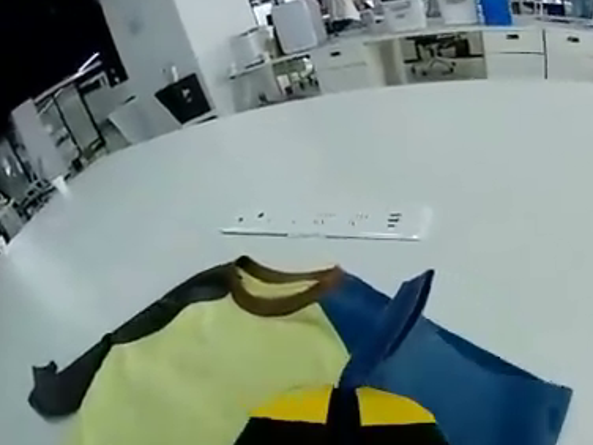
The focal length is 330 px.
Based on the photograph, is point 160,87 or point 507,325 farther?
point 160,87

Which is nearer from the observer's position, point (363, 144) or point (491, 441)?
point (491, 441)

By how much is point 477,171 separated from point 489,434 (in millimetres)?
353

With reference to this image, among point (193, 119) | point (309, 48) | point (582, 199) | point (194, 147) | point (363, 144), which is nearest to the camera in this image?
point (582, 199)

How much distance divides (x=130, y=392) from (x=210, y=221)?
30.9cm

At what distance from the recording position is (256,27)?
226.8 centimetres

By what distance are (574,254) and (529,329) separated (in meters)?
0.106

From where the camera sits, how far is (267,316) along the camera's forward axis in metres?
0.323

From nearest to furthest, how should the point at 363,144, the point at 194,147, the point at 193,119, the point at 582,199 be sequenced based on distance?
the point at 582,199 → the point at 363,144 → the point at 194,147 → the point at 193,119

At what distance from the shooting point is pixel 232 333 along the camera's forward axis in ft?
1.051

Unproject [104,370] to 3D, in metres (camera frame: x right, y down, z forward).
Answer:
(-0.235, 0.170, 0.322)

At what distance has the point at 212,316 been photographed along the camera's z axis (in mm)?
348

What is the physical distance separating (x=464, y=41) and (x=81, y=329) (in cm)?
467.3

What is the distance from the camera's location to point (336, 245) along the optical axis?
38.5 centimetres

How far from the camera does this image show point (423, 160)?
18.66 inches

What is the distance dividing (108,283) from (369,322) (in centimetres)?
45.8

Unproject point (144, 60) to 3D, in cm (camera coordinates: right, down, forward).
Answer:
(-145.8, -149.5, 261.7)

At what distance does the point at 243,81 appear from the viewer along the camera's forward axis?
2758 millimetres

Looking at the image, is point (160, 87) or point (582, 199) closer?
point (582, 199)

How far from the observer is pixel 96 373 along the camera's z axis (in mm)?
325

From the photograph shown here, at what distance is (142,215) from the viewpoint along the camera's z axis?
2.227ft

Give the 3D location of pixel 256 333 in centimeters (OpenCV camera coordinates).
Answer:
(-4.1, 10.8, 31.0)

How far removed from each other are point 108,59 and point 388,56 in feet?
9.073
